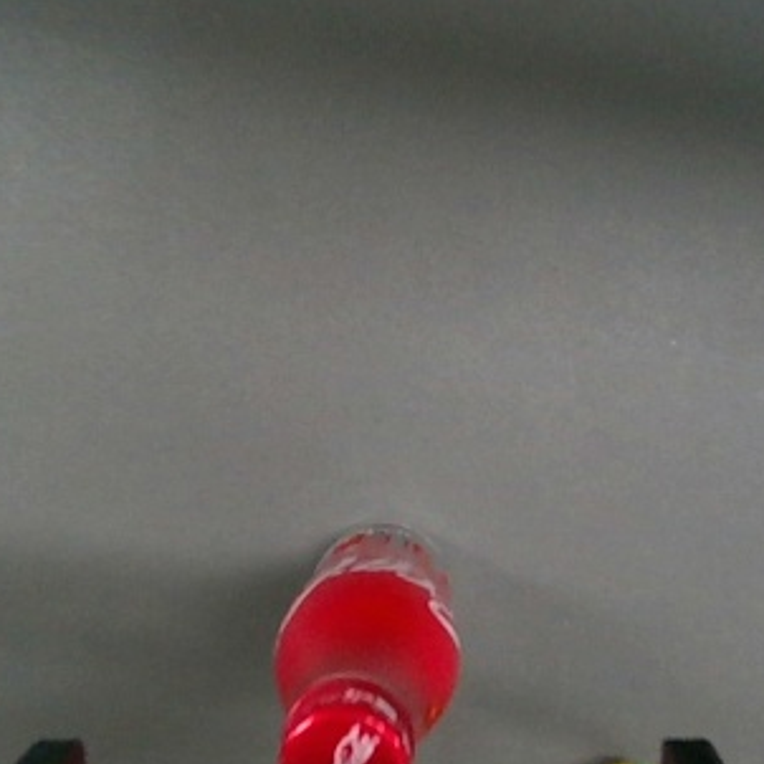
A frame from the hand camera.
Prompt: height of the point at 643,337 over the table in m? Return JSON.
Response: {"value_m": 0.000}

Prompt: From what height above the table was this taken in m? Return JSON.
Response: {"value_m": 0.379}

